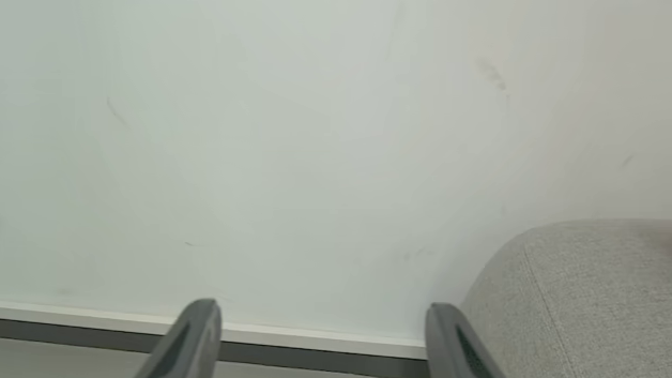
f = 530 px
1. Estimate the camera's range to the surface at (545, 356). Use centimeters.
It's roughly 34.2 centimeters from the lens.
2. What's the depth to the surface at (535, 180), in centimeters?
The depth is 61.2 centimeters.
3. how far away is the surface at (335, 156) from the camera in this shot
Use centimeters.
The surface at (335, 156) sits about 62.7 centimeters away.
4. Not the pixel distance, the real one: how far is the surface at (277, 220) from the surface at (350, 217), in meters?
Looks like 0.093 meters.
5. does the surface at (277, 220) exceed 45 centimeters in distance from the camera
yes
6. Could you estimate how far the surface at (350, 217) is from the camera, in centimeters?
Its depth is about 65.5 centimeters.
